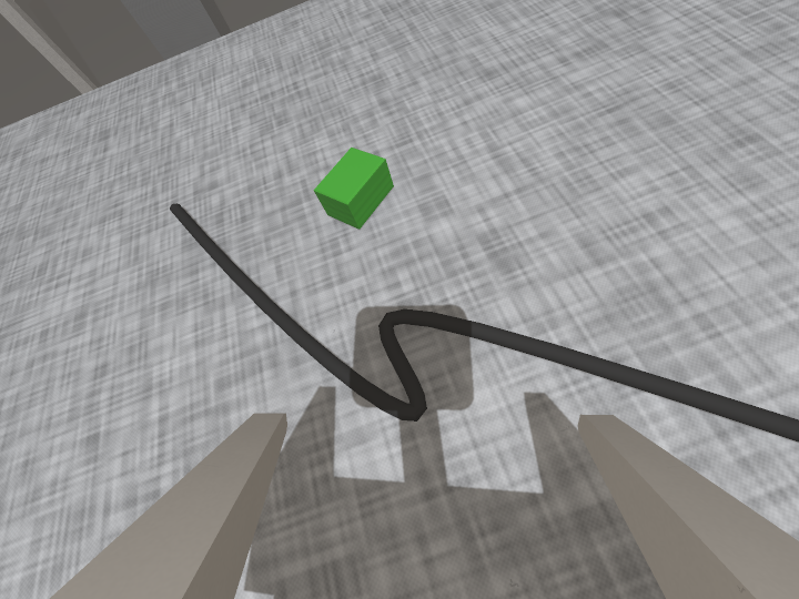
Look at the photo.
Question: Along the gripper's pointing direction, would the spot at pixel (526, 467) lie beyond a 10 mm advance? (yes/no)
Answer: yes

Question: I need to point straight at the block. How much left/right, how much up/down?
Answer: left: 28 mm; up: 45 mm

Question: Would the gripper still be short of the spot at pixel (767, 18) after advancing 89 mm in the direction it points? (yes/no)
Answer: yes

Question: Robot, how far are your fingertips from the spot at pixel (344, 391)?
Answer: 69 mm

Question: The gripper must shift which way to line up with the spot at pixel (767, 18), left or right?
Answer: right

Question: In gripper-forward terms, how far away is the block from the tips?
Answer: 109 mm

